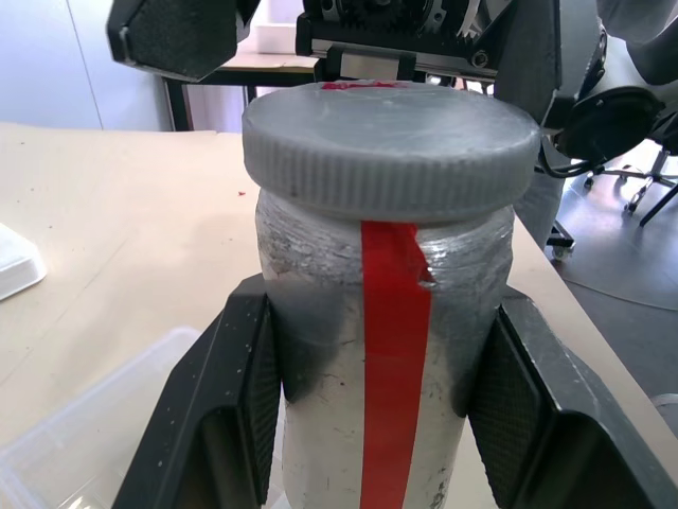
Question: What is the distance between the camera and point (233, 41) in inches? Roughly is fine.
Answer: 4 inches.

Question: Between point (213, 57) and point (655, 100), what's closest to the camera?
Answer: Point (213, 57).

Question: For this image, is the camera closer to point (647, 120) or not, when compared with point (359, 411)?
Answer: No.

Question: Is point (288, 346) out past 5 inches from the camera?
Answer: No.

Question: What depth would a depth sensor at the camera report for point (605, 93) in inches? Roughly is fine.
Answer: 11 inches.

